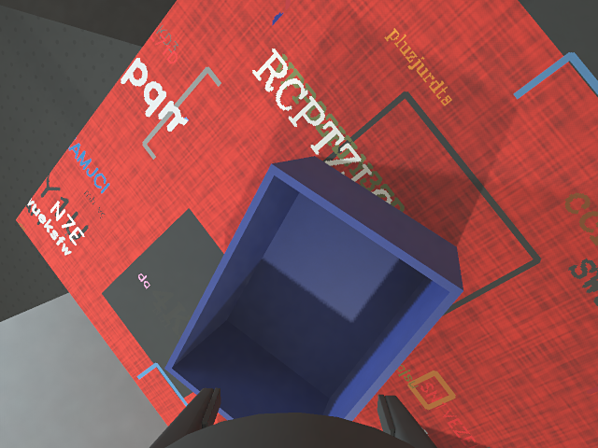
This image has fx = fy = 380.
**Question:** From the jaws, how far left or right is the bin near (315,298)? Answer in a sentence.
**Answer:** The left/right gap between the gripper fingers and the bin measures 8 mm to the right.

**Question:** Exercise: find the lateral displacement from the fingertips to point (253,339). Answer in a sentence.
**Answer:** The lateral shift required before the jaws line up with point (253,339) is 34 mm to the left.

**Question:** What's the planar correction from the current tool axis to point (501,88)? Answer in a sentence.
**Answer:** To face point (501,88) head-on, the hand should translate 96 mm to the right and 106 mm up.

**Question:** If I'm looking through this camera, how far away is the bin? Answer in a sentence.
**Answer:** Along the camera's viewing axis, the bin is 241 mm out.

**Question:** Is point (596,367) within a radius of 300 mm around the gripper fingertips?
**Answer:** Yes.

